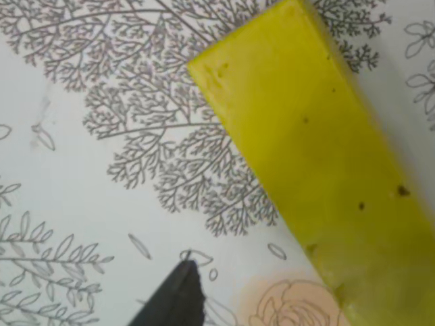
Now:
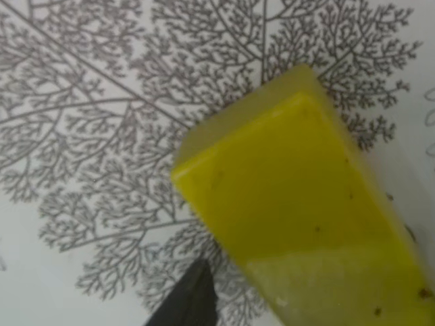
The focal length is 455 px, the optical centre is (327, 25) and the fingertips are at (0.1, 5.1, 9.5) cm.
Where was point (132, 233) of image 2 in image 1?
[154, 130]
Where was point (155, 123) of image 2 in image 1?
[179, 33]
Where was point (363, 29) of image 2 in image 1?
out of view
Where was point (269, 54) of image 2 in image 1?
out of view
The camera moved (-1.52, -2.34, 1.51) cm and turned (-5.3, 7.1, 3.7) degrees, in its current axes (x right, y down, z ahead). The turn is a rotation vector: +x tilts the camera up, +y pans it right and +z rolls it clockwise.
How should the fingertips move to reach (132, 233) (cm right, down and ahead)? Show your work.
In image 1: (154, 130)
Lens distortion: small
Without the rotation = (154, 130) rotated by (5.3, -7.1, -3.7) degrees = (96, 104)
Parallax in y = 104 - 233 = -129 px
Pixels from centre = 104 - 25 = 79 px
Depth = (focal length · move down - pixels from centre · move ahead) / parallax = (455 · (-2.34) - 79 · 1.51) / (-129) = (-1064.7 - 119.29) / (-129) = -1183.99 / (-129) = 9.2 cm
Right of the camera ≈ -3.9 cm
Down from the camera ≈ 3.9 cm
From the fingertips = (right, down, depth) - fingertips = (-3.9, 3.9, 9.2) - (0.1, 5.1, 9.5) = (-4.0, -1.2, -0.3) cm
Between the fingers? maybe
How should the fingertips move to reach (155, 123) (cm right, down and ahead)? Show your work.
In image 1: (179, 33)
Lens distortion: small
Without the rotation = (179, 33) rotated by (5.3, -7.1, -3.7) degrees = (113, 2)
Parallax in y = 2 - 123 = -121 px
Pixels from centre = 2 - 25 = -23 px
Depth = (focal length · move down - pixels from centre · move ahead) / parallax = (455 · (-2.34) - (-23) · 1.51) / (-121) = (-1064.7 - (-34.73)) / (-121) = -1029.97 / (-121) = 8.5 cm
Right of the camera = (x - centre x) · depth / focal length = (155 - 327) · 8.5 / 455 = -3.2 cm
Down from the camera = (y - centre y) · depth / focal length = (123 - 25) · 8.5 / 455 = 1.8 cm
From the fingertips = (right, down, depth) - fingertips = (-3.2, 1.8, 8.5) - (0.1, 5.1, 9.5) = (-3.3, -3.3, -1.0) cm
Between the fingers? no
